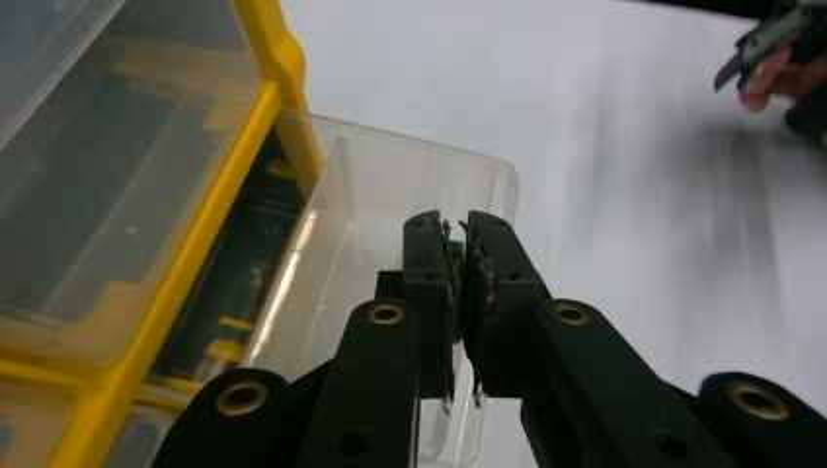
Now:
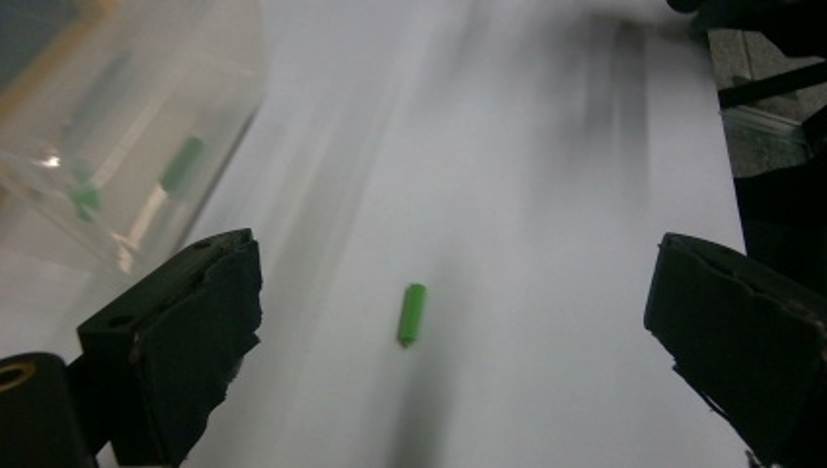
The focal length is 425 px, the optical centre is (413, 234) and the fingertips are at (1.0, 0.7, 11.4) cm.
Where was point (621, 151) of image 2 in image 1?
[752, 273]
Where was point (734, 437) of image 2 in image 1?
out of view
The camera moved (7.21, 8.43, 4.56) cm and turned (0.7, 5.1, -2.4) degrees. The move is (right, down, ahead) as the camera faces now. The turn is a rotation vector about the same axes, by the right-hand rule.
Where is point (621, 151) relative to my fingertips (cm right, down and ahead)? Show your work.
In image 1: (752, 273)
Lens distortion: small
Without the rotation = (752, 273) rotated by (-0.7, -5.1, 2.4) degrees = (693, 288)
Shift in y = 288 - 151 = 137 px
Pixels from centre = 288 - 234 = 54 px
Depth = (focal length * move down - pixels from centre * move ahead) / shift = (425 * 8.43 - 54 * 4.56) / 137 = (3582.75 - 246.24) / 137 = 3336.51 / 137 = 24.4 cm
Right of the camera = (x - centre x) * depth / focal length = (621 - 413) * 24.4 / 425 = 11.9 cm
Down from the camera = (y - centre y) * depth / focal length = (151 - 234) * 24.4 / 425 = -4.8 cm
From the fingertips = (right, down, depth) - fingertips = (11.9, -4.8, 24.4) - (1.0, 0.7, 11.4) = (10.9, -5.5, 13.0) cm
Is that point where the fingertips would close? no
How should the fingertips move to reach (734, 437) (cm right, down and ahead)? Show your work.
In image 1: out of view, so can't triangulate
Estimated depth: about 17.5 cm
Right of the camera: about 13.4 cm
Down from the camera: about 8.5 cm
From the fingertips = (right, down, depth) - fingertips = (13.4, 8.5, 17.5) - (1.0, 0.7, 11.4) = (12.4, 7.8, 6.1) cm
Is that point where the fingertips would close? no
